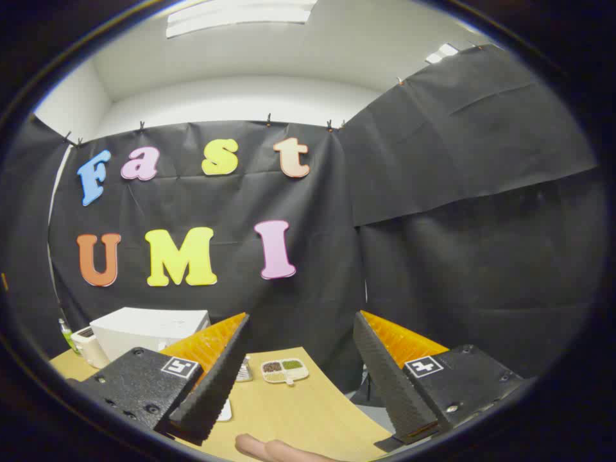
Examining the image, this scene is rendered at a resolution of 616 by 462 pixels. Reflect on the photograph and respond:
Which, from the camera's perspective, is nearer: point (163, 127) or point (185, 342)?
point (185, 342)

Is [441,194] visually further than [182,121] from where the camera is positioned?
No

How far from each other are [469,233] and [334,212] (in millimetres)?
666

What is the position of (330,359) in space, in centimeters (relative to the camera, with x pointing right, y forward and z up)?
(13.7, 92.3, -79.8)

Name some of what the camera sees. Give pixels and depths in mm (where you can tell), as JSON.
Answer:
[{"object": "desk", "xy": [300, 418]}, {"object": "microwave oven", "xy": [149, 330], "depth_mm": 413}, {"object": "black cloth wall", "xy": [461, 224], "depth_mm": 534}]

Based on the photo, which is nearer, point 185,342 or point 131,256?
point 185,342

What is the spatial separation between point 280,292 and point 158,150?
1.043 meters

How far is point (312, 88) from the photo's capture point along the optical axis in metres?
1.509

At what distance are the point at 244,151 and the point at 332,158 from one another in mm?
486

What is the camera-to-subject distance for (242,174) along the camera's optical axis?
3.105 feet

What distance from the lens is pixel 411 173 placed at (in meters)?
0.694

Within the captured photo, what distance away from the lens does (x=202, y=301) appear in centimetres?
76.8

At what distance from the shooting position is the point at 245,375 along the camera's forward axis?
49.6 centimetres

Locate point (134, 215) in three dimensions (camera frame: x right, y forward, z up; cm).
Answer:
(-81.1, 71.2, 9.1)

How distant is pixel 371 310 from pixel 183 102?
211.7 centimetres

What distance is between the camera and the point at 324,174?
1070mm

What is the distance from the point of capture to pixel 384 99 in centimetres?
73.4

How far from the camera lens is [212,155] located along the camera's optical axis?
89.2cm
